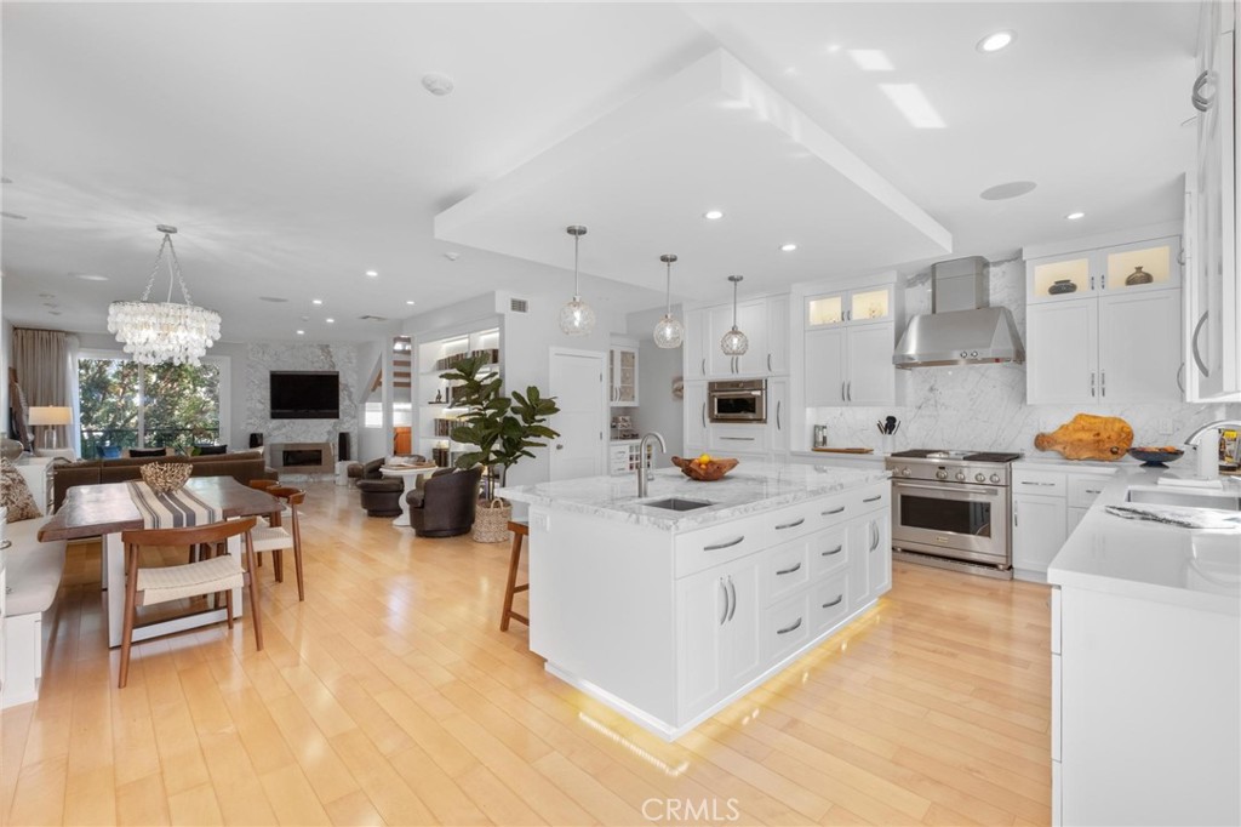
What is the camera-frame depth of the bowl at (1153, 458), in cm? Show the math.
Edge pixels: (1128, 454), (1184, 454)
Actual span parallel to the image plane ≈ 40.3 cm
Span in the image = 1184 − 1128 = 56 px
Focal length ≈ 520 px
Distance = focal length × actual span / span in the image = 520 × 40.3 / 56 = 374.2 cm
